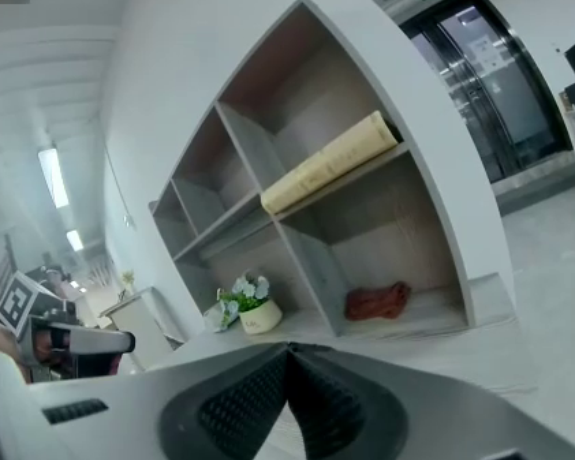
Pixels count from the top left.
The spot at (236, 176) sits 60.4 cm from the camera.
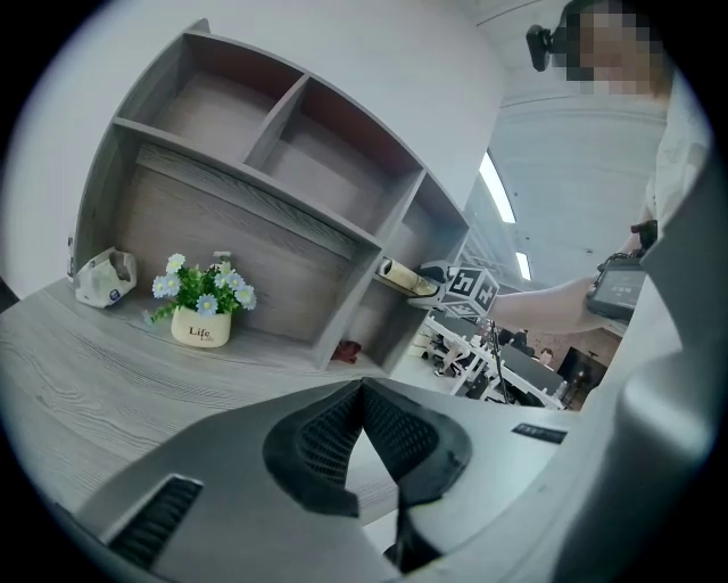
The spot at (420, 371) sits 258.3 cm from the camera.
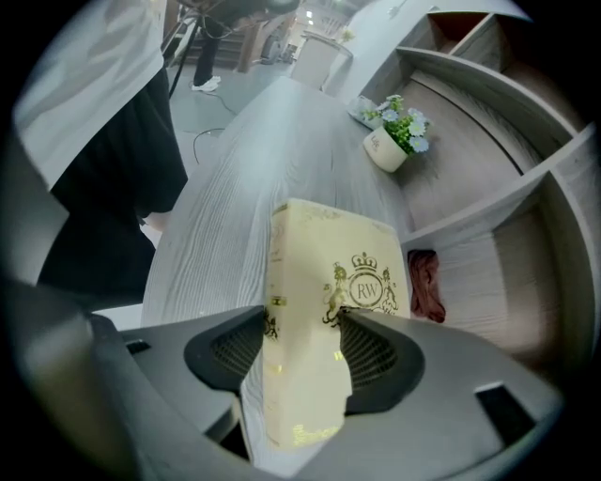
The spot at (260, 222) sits 15.7 cm from the camera.
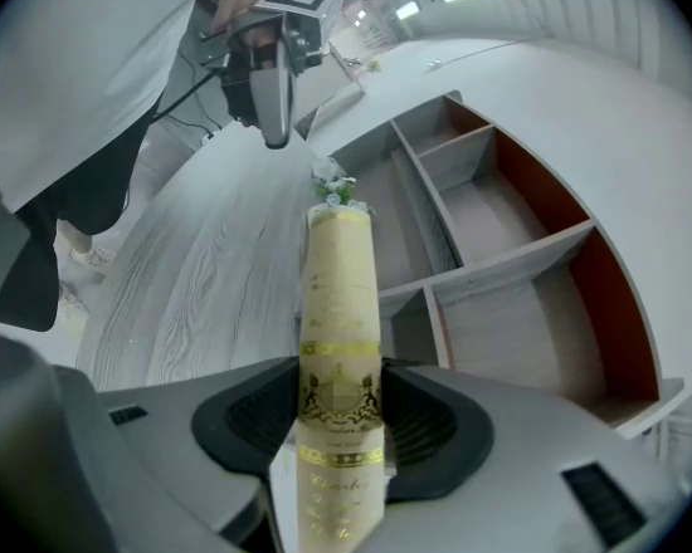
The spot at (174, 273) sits 21.2 cm from the camera.
